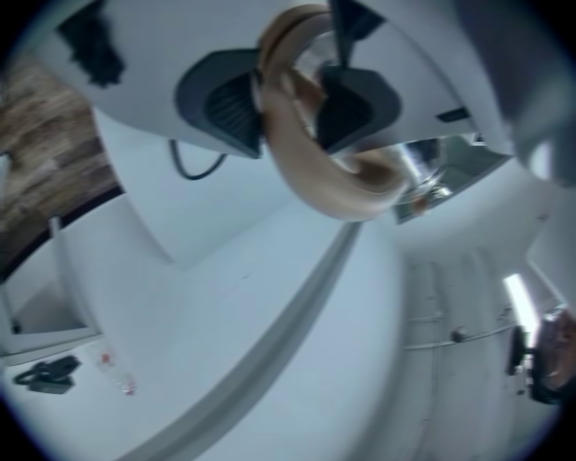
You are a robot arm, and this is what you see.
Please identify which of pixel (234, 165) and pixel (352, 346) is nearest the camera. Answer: pixel (234, 165)
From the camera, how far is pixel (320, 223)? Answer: about 1475 millimetres
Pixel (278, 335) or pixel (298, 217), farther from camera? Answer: pixel (298, 217)
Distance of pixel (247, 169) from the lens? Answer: about 307 millimetres
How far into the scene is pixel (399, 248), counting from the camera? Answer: about 2213 millimetres
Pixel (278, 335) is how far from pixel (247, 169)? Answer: about 919 millimetres
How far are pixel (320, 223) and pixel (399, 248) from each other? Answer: about 1824 millimetres
